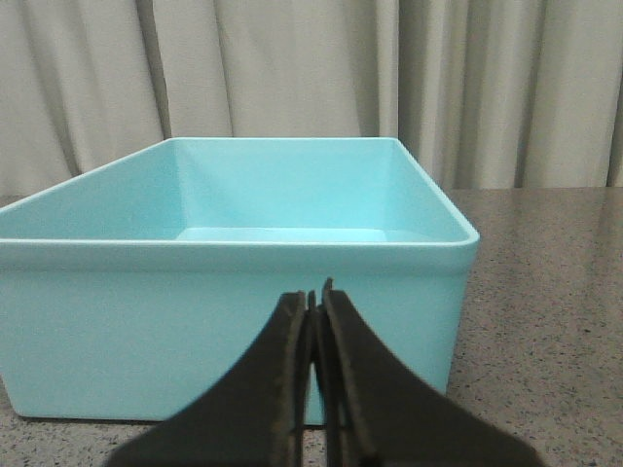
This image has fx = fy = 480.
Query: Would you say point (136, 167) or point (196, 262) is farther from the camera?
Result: point (136, 167)
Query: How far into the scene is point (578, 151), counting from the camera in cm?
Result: 69.6
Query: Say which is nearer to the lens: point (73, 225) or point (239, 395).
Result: point (239, 395)
